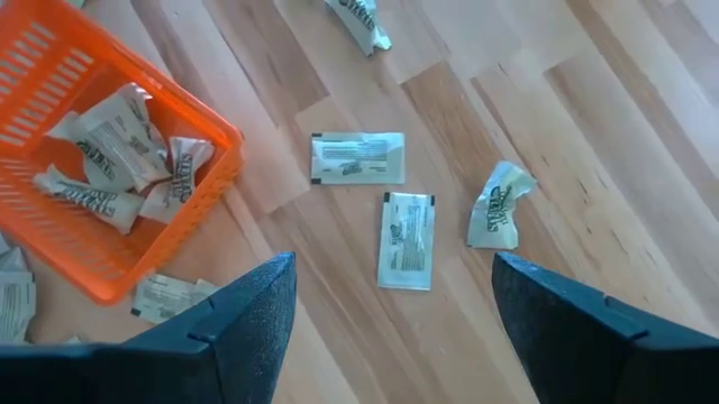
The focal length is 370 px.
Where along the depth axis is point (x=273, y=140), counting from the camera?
25.0 cm
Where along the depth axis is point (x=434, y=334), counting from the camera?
23.7 cm
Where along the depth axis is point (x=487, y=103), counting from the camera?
25.2 cm
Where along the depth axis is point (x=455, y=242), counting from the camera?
24.3 cm
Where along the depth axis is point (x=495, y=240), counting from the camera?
24.1 cm
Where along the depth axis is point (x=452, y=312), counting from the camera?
23.9 cm
